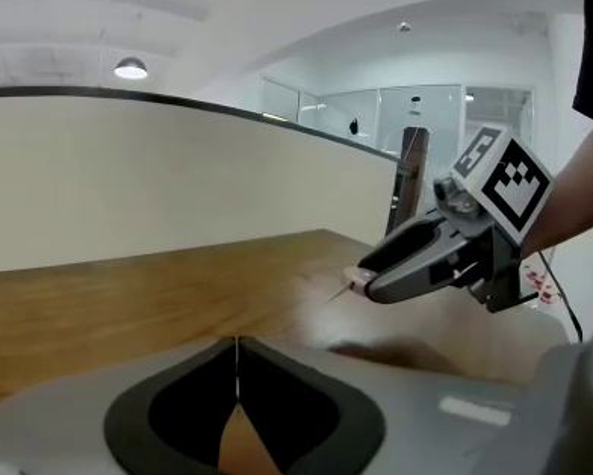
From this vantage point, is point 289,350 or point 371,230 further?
point 371,230

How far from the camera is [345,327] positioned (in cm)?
26.1

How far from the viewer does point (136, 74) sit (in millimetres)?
2402

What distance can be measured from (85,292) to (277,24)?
3.044m

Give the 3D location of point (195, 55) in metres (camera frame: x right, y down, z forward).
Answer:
(-1.618, -3.288, 3.100)

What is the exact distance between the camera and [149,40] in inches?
108.08

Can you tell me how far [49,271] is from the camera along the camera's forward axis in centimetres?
20.4

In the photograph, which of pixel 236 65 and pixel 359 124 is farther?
pixel 359 124

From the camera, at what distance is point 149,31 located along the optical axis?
2520 mm

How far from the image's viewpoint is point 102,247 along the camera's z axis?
0.892 ft

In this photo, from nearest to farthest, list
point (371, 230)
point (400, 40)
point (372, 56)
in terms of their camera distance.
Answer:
point (371, 230)
point (400, 40)
point (372, 56)

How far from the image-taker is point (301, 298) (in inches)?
12.02

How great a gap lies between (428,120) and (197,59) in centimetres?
388.1

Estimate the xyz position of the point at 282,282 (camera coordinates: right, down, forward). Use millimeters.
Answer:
(-20, 67, 339)

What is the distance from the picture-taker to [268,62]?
2456 millimetres

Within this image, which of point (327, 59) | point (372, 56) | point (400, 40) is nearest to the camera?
point (400, 40)

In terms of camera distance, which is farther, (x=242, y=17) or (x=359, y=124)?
(x=359, y=124)

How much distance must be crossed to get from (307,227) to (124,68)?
12.330ft

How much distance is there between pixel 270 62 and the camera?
2456mm

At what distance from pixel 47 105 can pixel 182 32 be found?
15.199 feet

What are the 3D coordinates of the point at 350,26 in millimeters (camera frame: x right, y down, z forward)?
(573, -1804, 1586)

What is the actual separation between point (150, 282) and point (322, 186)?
502 millimetres

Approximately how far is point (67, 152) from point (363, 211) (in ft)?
2.840
